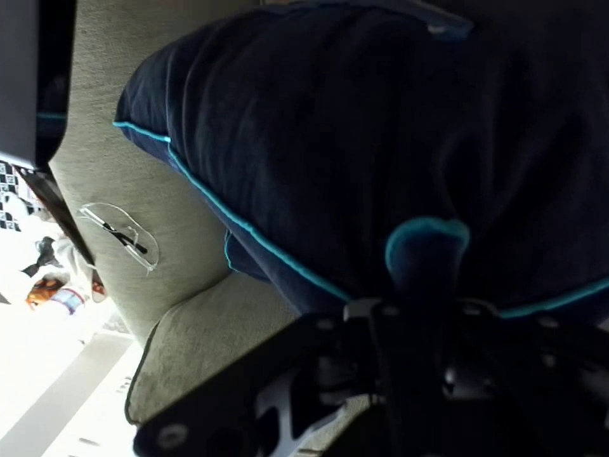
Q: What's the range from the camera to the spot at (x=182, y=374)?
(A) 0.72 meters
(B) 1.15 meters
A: A
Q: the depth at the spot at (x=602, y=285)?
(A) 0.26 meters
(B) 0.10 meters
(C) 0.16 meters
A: C
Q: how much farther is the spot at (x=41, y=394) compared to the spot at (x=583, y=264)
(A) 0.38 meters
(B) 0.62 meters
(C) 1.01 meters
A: C
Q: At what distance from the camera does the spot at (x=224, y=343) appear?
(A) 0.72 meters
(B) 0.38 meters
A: A
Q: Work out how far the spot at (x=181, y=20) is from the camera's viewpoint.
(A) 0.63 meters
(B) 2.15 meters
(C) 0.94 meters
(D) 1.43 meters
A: A
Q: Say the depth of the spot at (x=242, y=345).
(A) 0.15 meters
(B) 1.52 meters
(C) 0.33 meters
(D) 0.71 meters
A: D
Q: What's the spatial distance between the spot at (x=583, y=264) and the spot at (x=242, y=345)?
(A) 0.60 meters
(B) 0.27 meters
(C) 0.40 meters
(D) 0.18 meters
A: A
